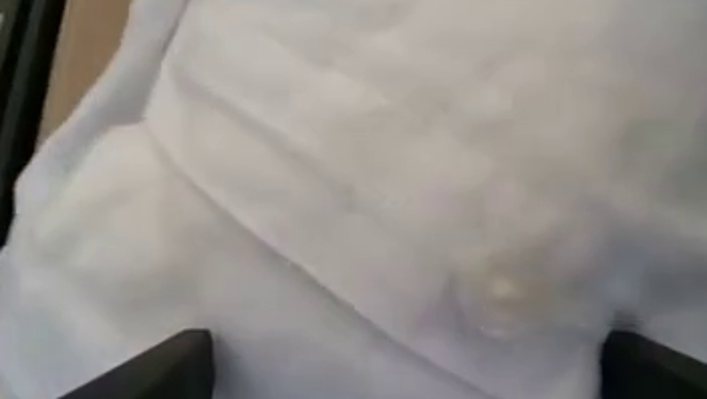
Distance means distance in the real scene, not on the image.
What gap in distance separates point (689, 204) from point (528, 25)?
0.136 ft

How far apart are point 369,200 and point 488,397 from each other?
3.8cm

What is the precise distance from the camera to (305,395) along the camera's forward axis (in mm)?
108

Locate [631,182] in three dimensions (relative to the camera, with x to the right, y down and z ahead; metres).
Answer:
(0.046, -0.003, 0.108)

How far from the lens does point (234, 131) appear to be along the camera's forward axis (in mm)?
123

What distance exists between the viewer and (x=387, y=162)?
4.41 inches

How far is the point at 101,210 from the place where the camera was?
0.422ft

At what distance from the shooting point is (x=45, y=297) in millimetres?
128

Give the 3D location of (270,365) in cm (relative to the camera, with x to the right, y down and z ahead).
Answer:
(-1.4, 2.9, 11.0)

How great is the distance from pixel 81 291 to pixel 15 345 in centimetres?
2.2

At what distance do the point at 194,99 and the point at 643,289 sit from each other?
0.090m

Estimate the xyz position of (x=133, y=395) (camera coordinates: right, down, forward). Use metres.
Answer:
(-0.026, 0.023, 0.076)

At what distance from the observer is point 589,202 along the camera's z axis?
106mm

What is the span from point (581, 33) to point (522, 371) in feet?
0.194

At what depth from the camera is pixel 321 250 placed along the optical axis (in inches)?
4.31

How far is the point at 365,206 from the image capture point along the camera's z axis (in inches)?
4.33

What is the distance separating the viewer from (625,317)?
0.106 meters

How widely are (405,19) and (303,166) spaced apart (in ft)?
0.112
